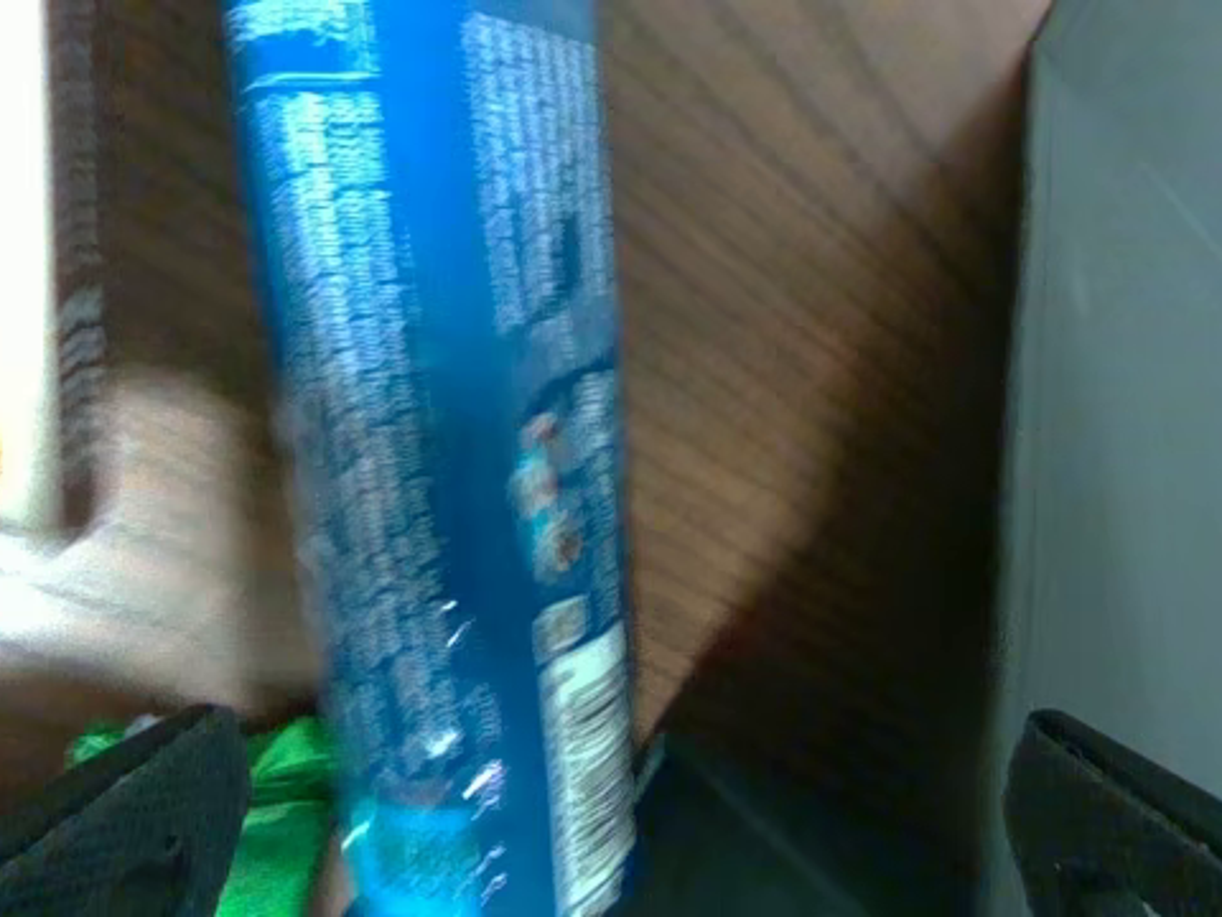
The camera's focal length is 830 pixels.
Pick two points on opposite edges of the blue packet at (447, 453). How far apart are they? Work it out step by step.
Real span ≈ 4.5 cm
Edge pixels: (295, 466), (622, 440)
Apparent span = √((622 - 295)² + (466 - 440)²) = 328 px
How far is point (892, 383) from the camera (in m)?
0.176
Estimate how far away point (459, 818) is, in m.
0.110
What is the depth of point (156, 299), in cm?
12.2
